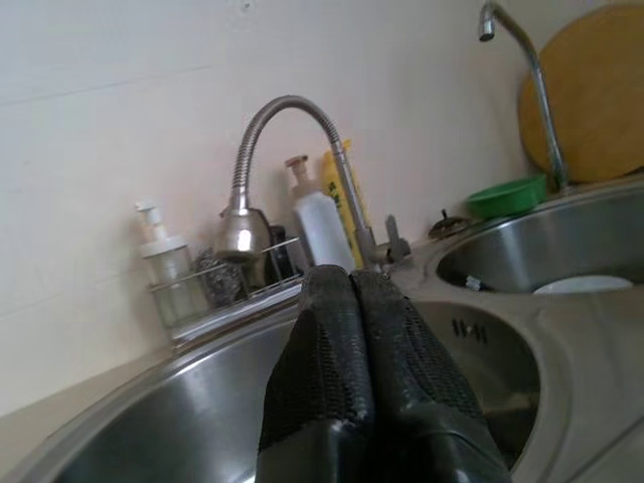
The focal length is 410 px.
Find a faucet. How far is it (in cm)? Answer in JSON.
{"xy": [501, 15], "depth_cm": 62.4}
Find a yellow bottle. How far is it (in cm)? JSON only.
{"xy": [347, 221], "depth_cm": 58.6}
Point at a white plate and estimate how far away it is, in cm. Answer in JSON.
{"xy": [589, 282], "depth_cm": 60.4}
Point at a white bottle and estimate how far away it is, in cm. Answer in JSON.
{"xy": [320, 226], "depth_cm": 55.3}
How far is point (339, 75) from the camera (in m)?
0.645
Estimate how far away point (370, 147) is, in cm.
66.6
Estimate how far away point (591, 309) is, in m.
0.293
